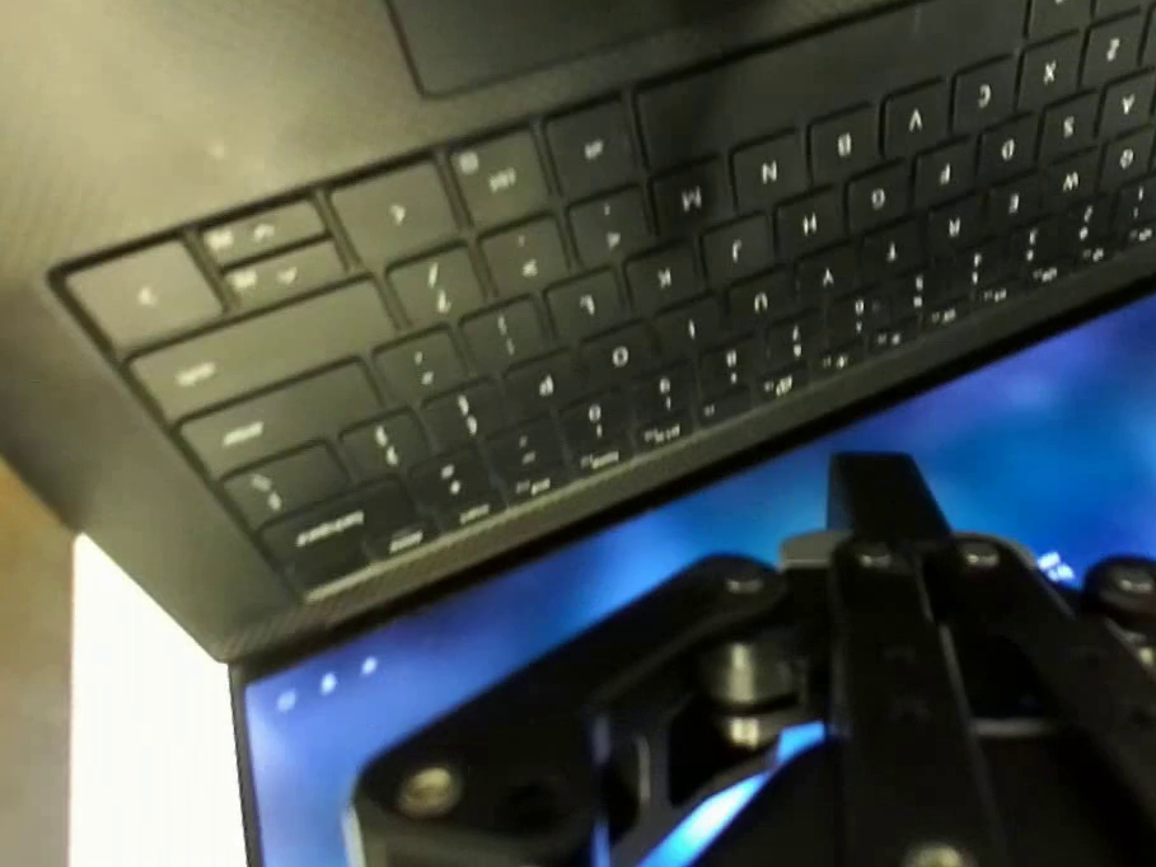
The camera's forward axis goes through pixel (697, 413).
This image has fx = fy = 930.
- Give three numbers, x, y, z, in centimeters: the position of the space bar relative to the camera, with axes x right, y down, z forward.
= 1.0, -6.5, 19.3
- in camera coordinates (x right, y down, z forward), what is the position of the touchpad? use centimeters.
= -3.3, -6.9, 16.1
